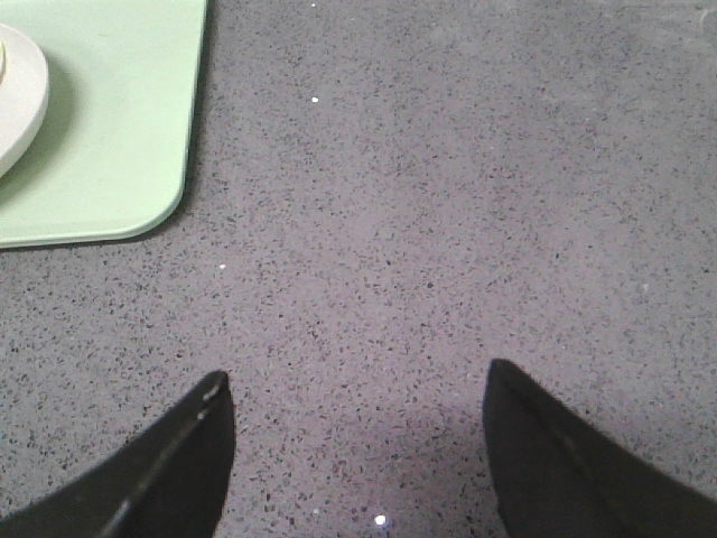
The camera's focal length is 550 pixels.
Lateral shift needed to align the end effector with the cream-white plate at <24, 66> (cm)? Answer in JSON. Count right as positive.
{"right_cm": -23.9}
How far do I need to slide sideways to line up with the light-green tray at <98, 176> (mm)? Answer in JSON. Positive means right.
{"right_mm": -168}
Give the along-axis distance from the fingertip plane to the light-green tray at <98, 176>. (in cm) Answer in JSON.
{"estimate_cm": 24.9}
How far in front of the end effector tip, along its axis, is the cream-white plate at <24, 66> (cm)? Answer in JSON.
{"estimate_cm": 31.5}
